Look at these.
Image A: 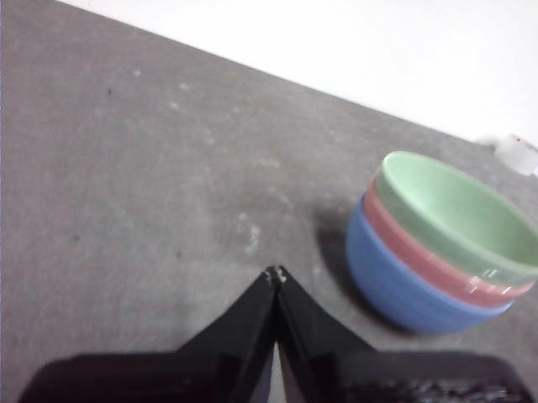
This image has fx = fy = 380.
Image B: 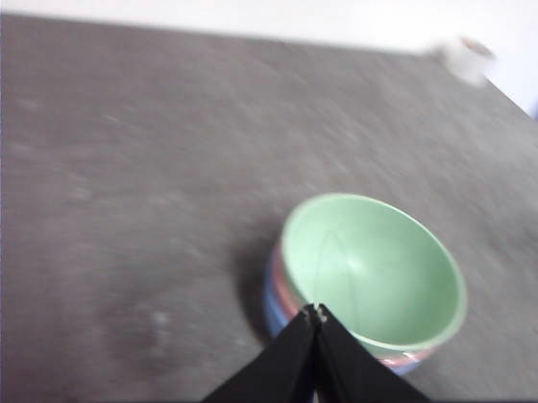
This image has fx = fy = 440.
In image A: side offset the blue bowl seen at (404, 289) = 96 millimeters to the right
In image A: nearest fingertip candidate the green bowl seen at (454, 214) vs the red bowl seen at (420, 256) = the red bowl
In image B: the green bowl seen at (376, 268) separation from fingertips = 298 millimeters
